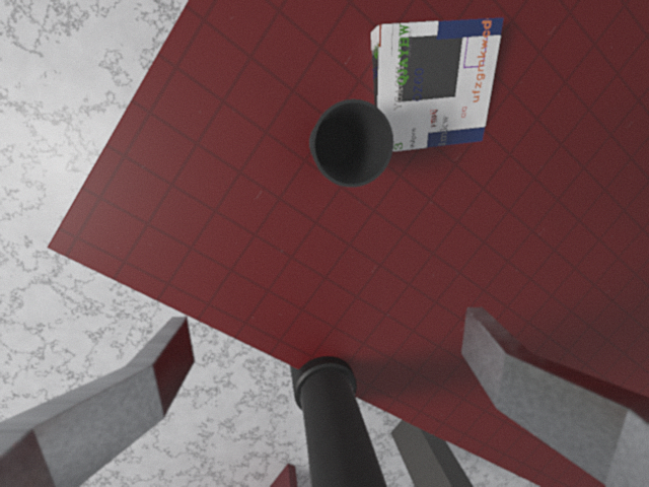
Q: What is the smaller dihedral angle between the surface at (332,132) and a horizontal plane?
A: Roughly 0 deg
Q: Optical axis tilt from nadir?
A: Roughly 20 deg
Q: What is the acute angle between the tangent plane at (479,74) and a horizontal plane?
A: Roughly 12 deg
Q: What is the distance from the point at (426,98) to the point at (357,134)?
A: Roughly 0.093 m
